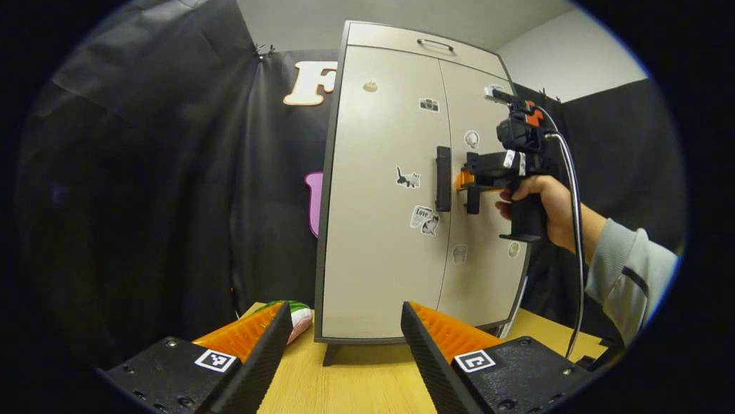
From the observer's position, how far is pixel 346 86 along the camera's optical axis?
0.430 m

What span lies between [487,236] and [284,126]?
0.827m

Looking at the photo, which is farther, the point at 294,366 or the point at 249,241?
the point at 249,241

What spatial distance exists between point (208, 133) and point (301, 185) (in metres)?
0.412

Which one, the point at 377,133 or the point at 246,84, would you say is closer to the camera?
the point at 377,133

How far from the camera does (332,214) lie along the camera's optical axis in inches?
16.53

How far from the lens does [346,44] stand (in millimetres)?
441

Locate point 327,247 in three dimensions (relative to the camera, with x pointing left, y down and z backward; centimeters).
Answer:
(7.5, 8.7, -41.9)

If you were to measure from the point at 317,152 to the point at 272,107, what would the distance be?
0.316 meters

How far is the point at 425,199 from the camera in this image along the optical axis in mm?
446

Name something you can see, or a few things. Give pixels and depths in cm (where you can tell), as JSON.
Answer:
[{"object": "top drawer", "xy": [419, 42], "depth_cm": 47.3}, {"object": "wooden table", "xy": [348, 394]}, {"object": "beige double-door shoe cabinet", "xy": [384, 259], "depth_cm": 43.5}]

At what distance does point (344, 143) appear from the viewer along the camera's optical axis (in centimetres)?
42.4

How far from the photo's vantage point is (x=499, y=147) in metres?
0.478

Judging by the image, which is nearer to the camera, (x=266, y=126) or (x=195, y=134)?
(x=195, y=134)

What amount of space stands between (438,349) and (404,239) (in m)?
0.359

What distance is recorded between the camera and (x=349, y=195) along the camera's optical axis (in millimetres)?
425

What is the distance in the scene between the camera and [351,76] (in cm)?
43.4

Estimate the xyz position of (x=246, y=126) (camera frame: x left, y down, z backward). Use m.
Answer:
(0.498, -0.384, -0.796)
